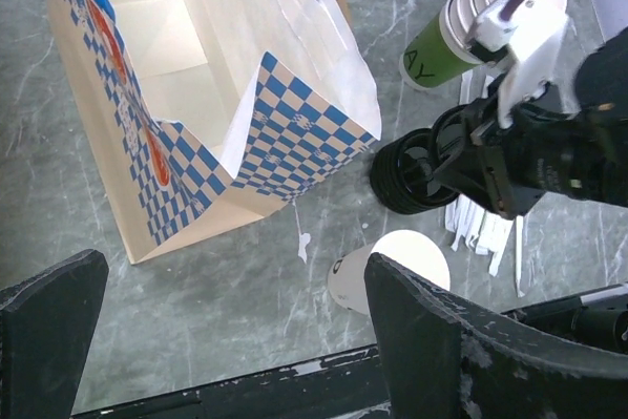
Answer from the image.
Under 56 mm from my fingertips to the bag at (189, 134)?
no
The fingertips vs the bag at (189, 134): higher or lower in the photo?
lower
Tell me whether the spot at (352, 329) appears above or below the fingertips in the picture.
below
